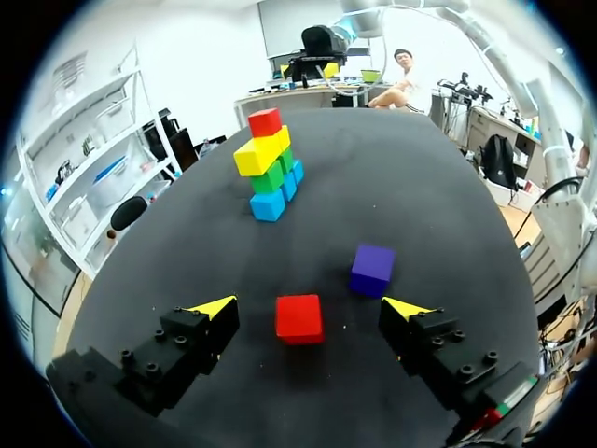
How far is the red cube at [298, 318] to the purple cube at [372, 269] in metres? Around 0.07 m, point to point.
How far off is the point at [279, 327] from the point at [184, 131] in metres? About 2.04 m apart.
Hey, which is nearer the camera, the purple cube at [372, 269] or the point at [219, 161]? the purple cube at [372, 269]
Let me know the depth of the red cube at [298, 318]. Give it in metres. I'd say 0.12 m.
Can you tell if the point at [450, 273] is more than 0.28 m away from the camera? No
